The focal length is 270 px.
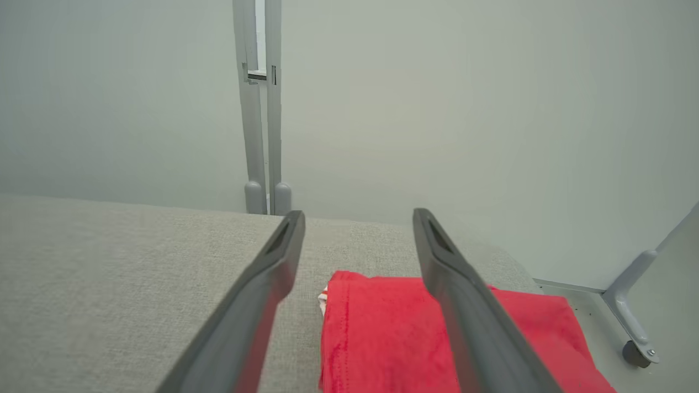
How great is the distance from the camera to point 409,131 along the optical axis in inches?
23.88

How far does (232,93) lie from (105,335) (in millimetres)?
471

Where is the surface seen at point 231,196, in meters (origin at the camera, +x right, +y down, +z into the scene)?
(-0.295, -0.001, 0.677)

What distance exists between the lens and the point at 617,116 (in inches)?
22.73

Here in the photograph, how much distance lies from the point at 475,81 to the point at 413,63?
0.134 m

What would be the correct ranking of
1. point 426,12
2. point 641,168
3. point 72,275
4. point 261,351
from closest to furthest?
point 261,351 → point 72,275 → point 426,12 → point 641,168

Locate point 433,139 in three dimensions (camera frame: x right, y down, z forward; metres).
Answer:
(0.190, -0.131, 0.618)

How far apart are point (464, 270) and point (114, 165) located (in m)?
0.794

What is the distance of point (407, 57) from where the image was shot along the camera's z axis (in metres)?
0.524

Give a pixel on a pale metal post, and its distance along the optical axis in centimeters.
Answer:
[252,123], 58.3 centimeters

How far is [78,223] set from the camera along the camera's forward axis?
30.6 centimetres

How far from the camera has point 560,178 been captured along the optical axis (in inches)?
26.18

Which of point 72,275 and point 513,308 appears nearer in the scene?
point 513,308

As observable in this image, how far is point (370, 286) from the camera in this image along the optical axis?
221mm

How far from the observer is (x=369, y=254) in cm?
32.8

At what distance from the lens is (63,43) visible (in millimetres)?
471

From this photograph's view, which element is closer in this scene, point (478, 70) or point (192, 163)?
point (478, 70)

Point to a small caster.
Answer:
[637,354]

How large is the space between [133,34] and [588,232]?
118.8cm
